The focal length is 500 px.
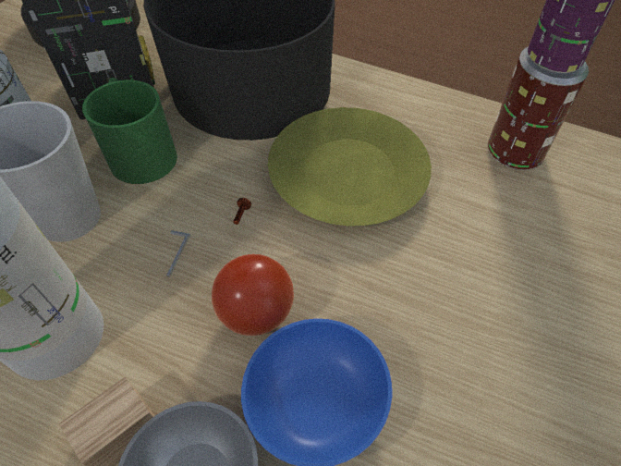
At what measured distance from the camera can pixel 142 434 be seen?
359 mm

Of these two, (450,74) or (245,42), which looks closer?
(245,42)

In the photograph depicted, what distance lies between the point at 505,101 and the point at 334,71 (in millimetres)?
236

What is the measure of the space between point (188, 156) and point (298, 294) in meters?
0.213

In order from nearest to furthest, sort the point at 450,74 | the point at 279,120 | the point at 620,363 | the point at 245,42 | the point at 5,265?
the point at 5,265, the point at 620,363, the point at 279,120, the point at 245,42, the point at 450,74

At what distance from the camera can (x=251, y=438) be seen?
35.3 centimetres

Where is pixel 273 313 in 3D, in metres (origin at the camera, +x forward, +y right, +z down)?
(0.392, -0.029, 0.063)

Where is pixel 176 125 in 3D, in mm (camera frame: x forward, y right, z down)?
(589, -154, -124)

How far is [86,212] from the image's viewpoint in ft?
1.578

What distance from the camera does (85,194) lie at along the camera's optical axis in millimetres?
470

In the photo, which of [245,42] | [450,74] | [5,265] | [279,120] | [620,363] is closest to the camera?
[5,265]

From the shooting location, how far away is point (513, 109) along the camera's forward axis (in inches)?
19.45

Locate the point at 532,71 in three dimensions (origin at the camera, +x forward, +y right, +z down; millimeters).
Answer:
(456, 209, -152)

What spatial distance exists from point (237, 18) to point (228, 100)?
0.191m

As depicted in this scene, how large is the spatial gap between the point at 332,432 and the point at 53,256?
237 mm

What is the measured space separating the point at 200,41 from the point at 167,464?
0.503 metres

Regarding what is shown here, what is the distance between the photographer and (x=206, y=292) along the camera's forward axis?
457mm

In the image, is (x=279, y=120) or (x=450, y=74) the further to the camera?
(x=450, y=74)

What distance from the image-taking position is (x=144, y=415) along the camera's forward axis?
358 mm

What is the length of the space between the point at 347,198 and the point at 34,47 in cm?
47.2

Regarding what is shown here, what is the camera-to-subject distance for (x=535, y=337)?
425mm

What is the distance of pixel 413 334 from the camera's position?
1.409 ft
